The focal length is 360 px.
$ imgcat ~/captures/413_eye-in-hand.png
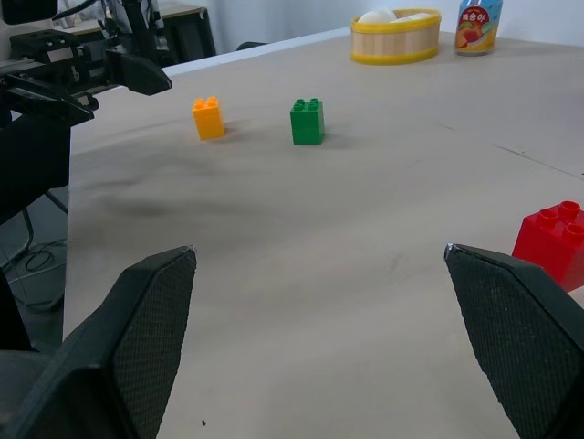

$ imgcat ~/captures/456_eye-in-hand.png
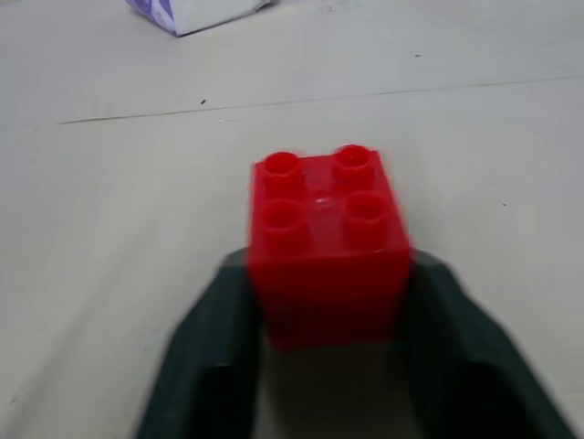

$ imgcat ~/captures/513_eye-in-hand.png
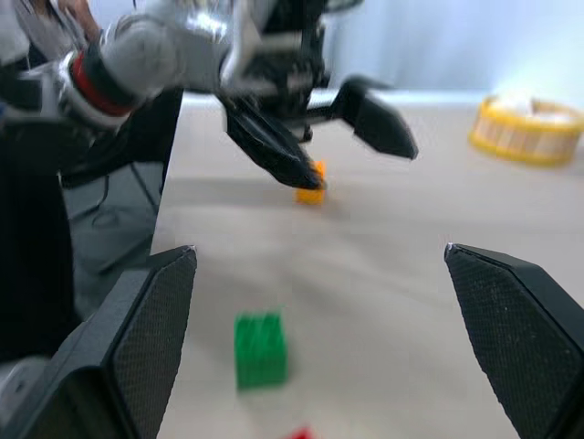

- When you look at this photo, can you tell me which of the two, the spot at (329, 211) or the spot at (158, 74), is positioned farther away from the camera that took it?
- the spot at (329, 211)
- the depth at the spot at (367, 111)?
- about 248 mm
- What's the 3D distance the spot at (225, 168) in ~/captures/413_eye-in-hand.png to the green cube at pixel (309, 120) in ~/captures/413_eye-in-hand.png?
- about 99 mm
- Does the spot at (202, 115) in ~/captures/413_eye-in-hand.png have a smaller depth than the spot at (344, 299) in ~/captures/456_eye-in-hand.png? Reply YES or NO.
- NO
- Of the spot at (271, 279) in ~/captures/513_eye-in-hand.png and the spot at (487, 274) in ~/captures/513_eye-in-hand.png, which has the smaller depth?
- the spot at (487, 274) in ~/captures/513_eye-in-hand.png
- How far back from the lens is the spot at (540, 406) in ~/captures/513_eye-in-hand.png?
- about 65 mm
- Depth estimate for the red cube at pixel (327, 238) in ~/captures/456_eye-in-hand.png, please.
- about 71 mm
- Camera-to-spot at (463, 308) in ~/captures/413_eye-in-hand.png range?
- about 92 mm
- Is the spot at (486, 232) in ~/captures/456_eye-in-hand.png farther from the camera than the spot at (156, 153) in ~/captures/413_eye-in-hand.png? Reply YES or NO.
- NO
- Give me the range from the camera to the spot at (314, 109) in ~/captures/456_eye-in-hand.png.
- about 174 mm
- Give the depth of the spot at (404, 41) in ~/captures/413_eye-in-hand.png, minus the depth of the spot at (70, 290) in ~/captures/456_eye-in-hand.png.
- 485 mm
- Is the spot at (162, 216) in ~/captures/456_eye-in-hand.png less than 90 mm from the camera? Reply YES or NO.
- NO
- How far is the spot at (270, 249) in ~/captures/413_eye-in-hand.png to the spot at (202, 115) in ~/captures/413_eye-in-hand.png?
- about 230 mm
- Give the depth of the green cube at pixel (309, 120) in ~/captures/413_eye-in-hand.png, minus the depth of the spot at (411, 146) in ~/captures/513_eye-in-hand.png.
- 142 mm
